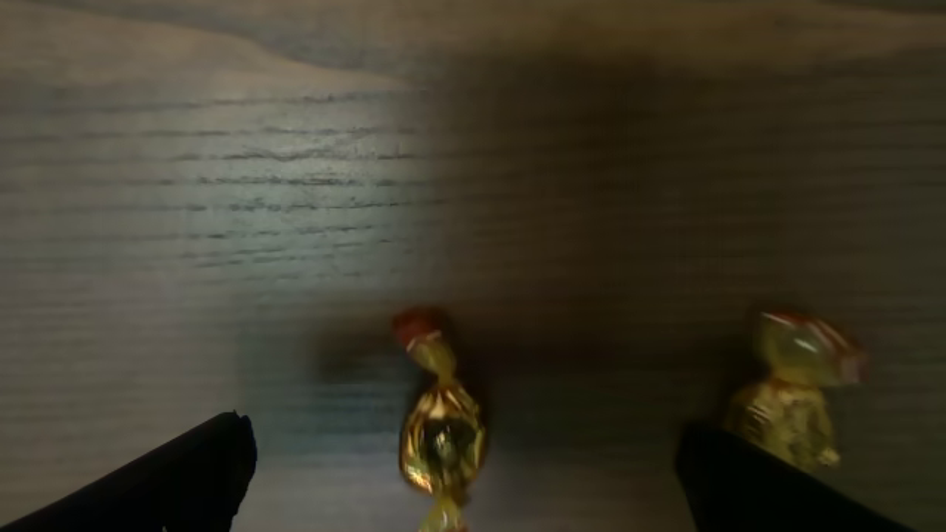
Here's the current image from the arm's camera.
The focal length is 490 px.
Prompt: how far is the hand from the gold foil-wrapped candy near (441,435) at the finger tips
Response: 13 millimeters

